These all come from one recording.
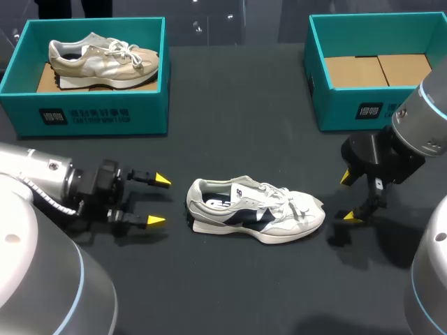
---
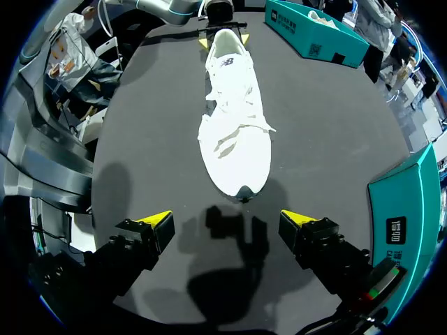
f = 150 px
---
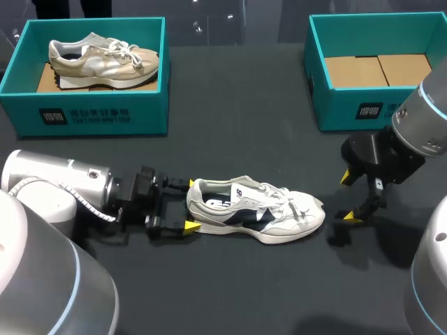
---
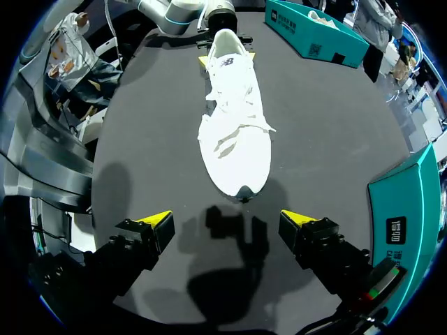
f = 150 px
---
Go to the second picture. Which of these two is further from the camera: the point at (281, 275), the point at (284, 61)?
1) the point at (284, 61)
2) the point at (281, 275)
1
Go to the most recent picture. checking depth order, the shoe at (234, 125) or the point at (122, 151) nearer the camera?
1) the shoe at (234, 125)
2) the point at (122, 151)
1
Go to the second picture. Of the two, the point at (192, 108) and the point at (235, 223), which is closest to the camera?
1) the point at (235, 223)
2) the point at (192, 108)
1
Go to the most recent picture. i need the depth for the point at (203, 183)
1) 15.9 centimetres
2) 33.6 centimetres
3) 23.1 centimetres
3
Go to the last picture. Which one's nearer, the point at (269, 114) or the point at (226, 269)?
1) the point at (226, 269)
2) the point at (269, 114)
1
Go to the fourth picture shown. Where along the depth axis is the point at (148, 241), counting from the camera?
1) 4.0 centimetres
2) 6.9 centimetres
2
